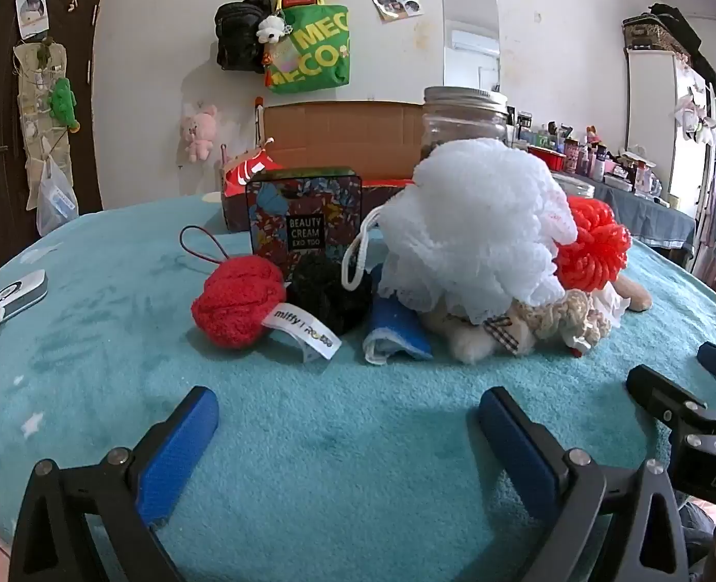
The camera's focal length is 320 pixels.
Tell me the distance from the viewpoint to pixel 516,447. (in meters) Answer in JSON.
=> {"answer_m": 0.076}
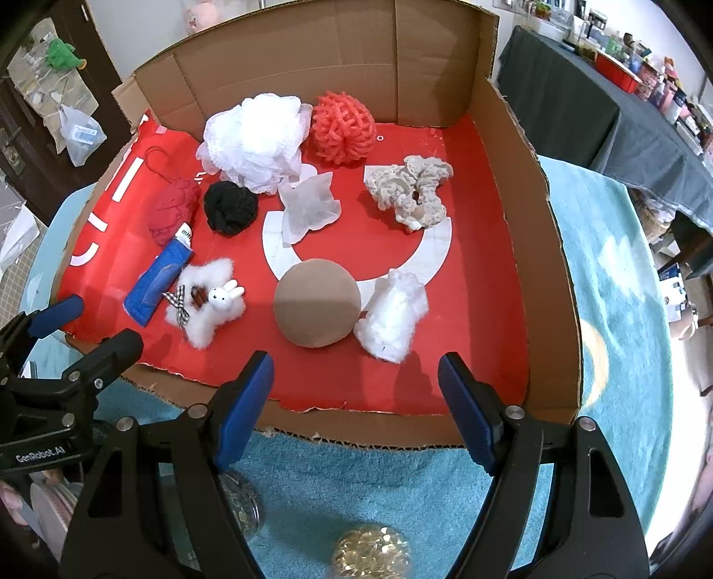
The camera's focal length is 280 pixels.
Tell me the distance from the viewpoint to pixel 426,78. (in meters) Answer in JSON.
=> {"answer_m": 0.186}
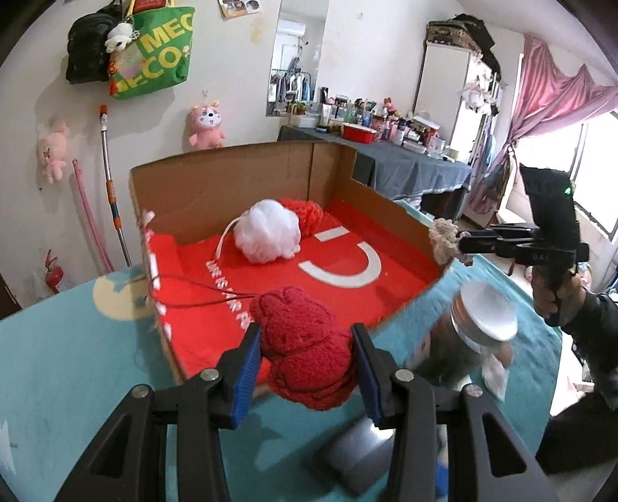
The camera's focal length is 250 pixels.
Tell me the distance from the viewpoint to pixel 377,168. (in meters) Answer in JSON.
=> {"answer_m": 0.836}
